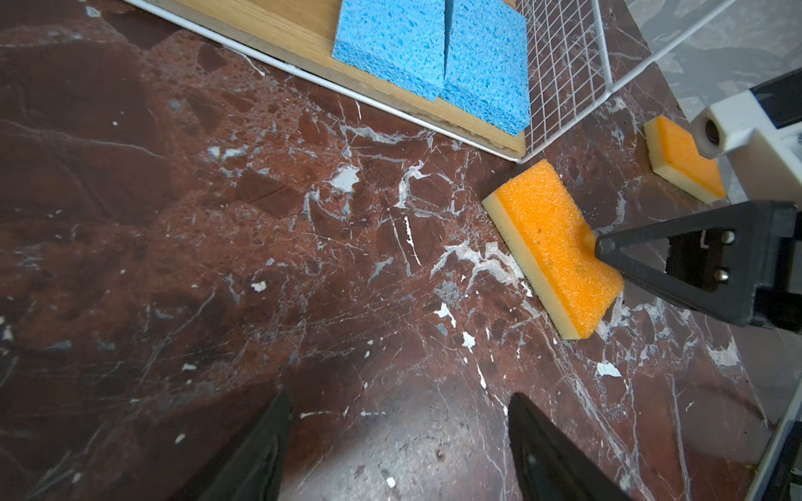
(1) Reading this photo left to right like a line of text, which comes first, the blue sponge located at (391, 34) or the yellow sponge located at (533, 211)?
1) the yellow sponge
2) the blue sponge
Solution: 2
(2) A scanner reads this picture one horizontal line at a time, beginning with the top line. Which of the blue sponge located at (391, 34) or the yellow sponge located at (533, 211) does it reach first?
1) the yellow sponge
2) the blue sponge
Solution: 2
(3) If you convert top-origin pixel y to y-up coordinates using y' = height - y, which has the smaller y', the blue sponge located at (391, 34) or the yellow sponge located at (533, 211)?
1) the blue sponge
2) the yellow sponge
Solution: 2
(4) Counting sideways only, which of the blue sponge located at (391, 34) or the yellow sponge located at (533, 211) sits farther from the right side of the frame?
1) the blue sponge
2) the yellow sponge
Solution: 1
